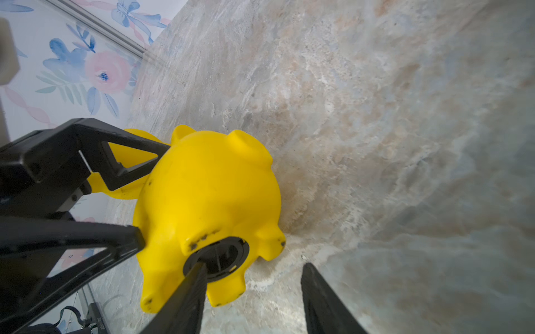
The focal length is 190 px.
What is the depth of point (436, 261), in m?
0.102
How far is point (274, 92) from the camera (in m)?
0.206
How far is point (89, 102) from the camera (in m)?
0.621
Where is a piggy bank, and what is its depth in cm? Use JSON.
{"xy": [207, 213], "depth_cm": 9.9}
